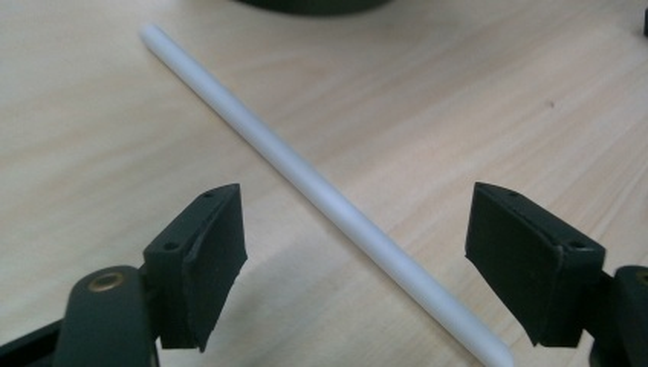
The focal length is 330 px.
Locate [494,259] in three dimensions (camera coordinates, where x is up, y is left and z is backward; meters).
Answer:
(-0.020, -0.045, -0.088)

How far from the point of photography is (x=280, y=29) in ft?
0.696

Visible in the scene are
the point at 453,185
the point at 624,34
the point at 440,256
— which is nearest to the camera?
the point at 440,256

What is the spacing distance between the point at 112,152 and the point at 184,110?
3.9cm

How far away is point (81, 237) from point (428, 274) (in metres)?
0.143

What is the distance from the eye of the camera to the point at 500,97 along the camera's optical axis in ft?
0.704

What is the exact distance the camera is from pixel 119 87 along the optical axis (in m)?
0.170

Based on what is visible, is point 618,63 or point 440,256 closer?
point 440,256

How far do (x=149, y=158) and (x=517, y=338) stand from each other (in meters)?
0.180

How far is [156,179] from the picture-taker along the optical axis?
0.148 metres

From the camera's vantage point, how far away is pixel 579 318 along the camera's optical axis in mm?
69

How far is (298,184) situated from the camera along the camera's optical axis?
0.157 meters

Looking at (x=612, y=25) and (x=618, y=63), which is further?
(x=612, y=25)

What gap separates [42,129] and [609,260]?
280mm

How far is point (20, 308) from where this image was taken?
11.6 centimetres

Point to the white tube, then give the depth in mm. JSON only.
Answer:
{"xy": [321, 193], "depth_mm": 155}

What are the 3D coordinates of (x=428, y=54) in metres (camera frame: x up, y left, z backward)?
(0.088, -0.071, -0.224)

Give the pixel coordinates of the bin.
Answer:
(311,5)

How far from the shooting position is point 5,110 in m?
0.153
